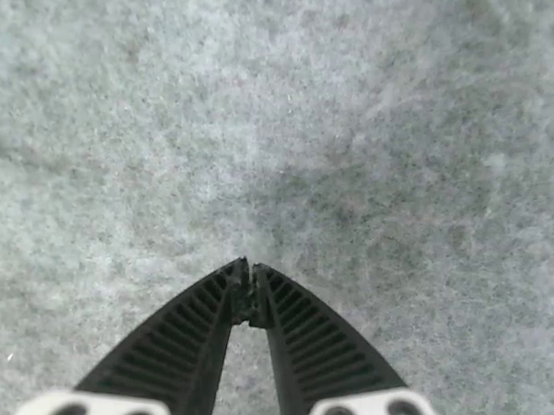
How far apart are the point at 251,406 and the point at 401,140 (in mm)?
105

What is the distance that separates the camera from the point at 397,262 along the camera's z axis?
0.137 m

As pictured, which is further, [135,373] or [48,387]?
[48,387]

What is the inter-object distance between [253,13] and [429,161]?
2.93 inches

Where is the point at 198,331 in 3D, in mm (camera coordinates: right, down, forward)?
(-19, 29, 97)

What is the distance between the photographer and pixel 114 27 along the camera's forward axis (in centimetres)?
13.2

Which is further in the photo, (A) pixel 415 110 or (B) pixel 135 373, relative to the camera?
(A) pixel 415 110

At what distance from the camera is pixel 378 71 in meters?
0.132

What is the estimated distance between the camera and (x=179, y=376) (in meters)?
0.085

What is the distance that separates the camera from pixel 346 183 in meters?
0.135

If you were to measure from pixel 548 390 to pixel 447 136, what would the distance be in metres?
0.096

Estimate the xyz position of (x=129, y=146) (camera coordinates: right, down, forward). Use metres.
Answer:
(-0.049, -0.020, 0.136)

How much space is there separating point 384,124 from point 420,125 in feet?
0.038

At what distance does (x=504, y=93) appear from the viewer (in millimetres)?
130

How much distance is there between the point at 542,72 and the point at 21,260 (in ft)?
0.598

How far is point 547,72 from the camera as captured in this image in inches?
5.08

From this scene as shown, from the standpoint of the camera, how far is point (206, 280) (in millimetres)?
115

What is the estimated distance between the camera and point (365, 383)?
8.3 centimetres

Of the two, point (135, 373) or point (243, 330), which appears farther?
point (243, 330)

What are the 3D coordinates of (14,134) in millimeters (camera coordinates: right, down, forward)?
(-87, -24, 136)
